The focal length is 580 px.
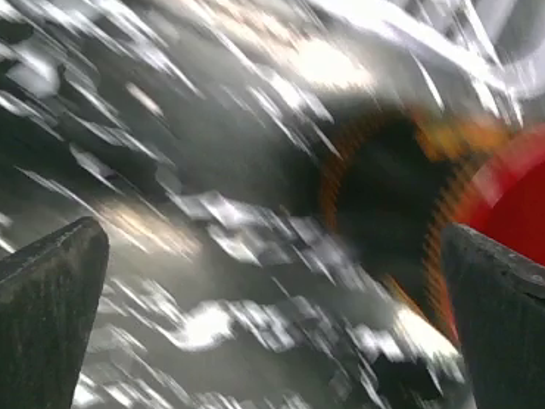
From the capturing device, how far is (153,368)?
30.2 centimetres

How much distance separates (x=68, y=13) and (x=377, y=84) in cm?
15.6

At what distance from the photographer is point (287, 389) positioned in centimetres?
33.3

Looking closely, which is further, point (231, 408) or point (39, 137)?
point (231, 408)

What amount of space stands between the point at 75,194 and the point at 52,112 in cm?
3.9

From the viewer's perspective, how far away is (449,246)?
5.87 inches

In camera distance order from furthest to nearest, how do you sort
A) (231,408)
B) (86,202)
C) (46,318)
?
(231,408)
(86,202)
(46,318)

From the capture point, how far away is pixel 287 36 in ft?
0.911

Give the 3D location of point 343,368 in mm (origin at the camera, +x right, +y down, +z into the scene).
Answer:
(42, 95, 342)

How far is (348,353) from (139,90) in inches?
7.54

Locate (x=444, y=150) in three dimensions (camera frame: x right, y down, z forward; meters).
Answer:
(0.070, -0.022, 0.233)

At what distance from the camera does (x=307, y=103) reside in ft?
0.953

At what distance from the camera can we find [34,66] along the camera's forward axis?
24.6 centimetres

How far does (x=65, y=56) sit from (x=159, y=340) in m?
0.147

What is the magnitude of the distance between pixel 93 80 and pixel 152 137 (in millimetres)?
37

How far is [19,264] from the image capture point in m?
0.111

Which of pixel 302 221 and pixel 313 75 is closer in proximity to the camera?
pixel 313 75

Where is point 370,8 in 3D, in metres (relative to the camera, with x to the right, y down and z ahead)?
(0.050, -0.101, 0.287)

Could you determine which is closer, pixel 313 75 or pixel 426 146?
pixel 426 146

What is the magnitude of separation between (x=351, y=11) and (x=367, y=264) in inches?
5.15

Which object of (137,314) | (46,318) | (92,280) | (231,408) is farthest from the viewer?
(231,408)

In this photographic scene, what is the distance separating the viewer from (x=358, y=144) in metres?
0.299

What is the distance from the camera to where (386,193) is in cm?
26.0
